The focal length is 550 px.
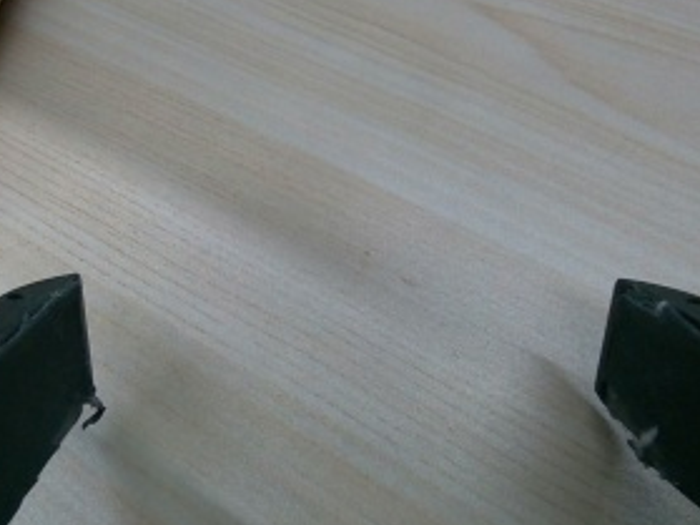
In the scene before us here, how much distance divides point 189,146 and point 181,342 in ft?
0.177

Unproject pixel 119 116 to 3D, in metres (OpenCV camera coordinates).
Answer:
(-0.063, -0.040, 0.144)

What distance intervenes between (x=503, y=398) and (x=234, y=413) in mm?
55

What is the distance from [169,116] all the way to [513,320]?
0.102 m

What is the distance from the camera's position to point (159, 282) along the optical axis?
122 millimetres

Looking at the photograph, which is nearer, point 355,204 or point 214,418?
point 214,418

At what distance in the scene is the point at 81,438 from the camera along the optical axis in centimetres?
10.6

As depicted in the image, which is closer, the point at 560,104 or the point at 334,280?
the point at 334,280

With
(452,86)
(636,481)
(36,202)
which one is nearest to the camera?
(636,481)

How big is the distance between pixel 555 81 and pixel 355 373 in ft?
0.321

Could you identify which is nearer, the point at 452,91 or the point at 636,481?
the point at 636,481

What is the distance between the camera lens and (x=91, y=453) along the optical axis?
0.343 ft

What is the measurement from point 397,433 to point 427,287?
0.033 meters

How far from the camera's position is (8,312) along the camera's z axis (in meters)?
0.068

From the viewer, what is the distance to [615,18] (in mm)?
163

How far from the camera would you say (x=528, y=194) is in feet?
0.448

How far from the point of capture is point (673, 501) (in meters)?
0.106

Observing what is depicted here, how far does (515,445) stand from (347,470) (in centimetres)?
3.3

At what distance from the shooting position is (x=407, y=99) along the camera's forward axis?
149mm

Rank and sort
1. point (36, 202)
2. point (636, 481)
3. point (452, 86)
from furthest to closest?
point (452, 86), point (36, 202), point (636, 481)

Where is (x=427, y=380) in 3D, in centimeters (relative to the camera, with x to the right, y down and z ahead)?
(1.6, 2.4, 11.5)

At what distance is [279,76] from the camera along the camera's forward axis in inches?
5.94

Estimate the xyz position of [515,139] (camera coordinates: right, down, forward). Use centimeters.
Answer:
(4.2, -3.1, 14.4)
